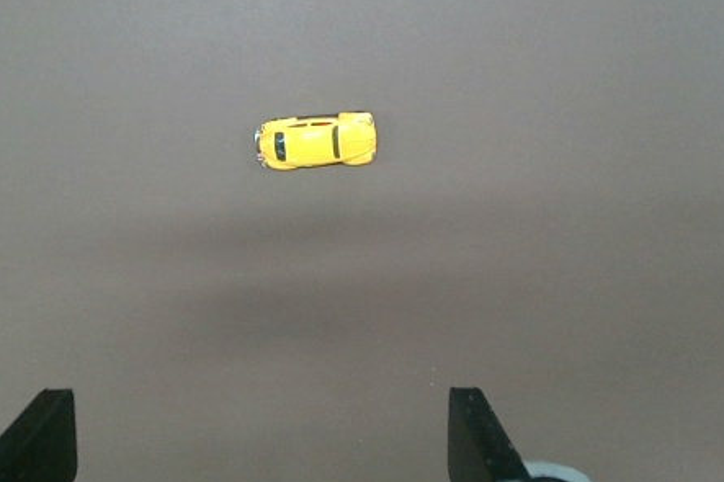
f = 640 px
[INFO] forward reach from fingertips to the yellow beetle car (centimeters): 40.0
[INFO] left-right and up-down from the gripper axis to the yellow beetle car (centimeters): right 2.0; up 4.3
